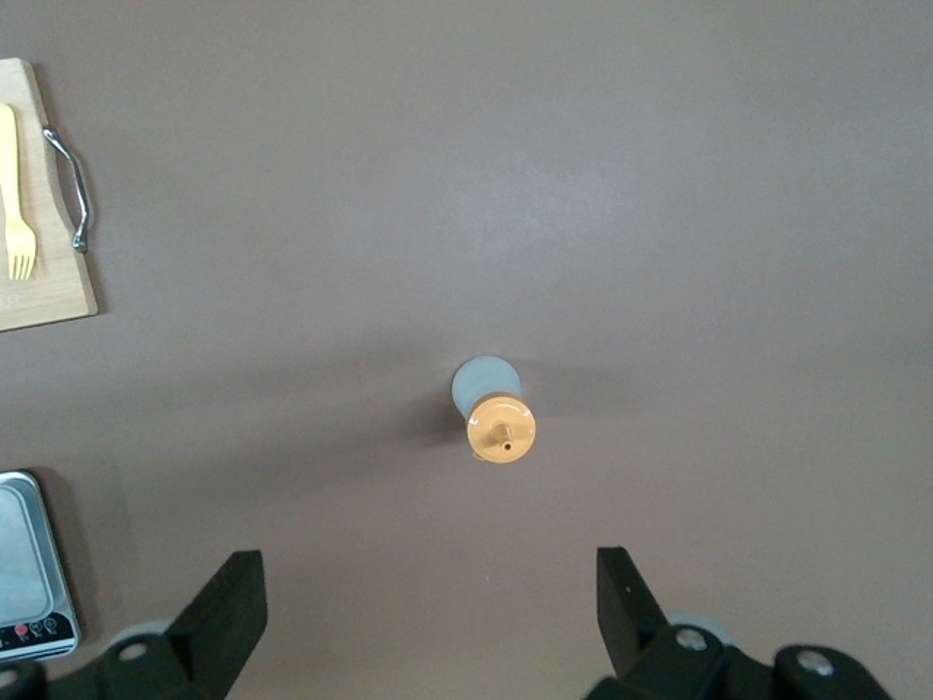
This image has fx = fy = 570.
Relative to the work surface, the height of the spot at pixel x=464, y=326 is 0.0 in.
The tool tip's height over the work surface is 16.7 in.
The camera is 22.7 in above the work surface.
